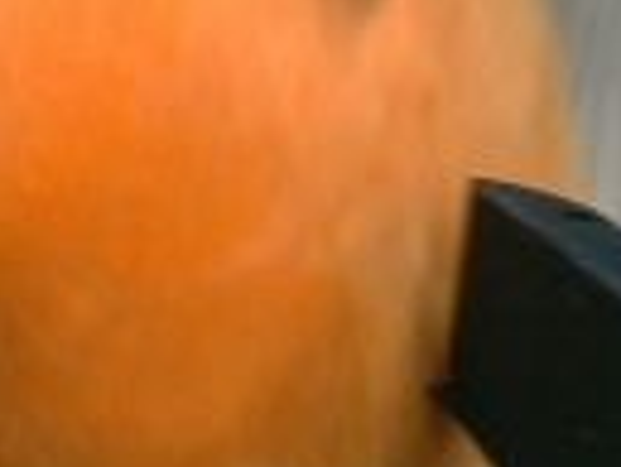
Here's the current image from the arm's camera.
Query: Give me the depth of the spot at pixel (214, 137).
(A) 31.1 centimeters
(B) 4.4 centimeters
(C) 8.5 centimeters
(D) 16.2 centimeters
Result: (C)
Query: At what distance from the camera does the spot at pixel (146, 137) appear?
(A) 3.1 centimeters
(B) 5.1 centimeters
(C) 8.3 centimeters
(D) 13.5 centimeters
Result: (C)
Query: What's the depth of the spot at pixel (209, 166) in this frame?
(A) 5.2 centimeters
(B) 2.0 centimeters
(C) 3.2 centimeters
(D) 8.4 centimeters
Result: (D)
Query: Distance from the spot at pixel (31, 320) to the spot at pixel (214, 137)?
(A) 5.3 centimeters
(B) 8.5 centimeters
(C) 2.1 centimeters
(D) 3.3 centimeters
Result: (C)
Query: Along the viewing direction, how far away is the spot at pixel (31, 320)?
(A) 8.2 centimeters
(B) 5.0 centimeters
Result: (A)
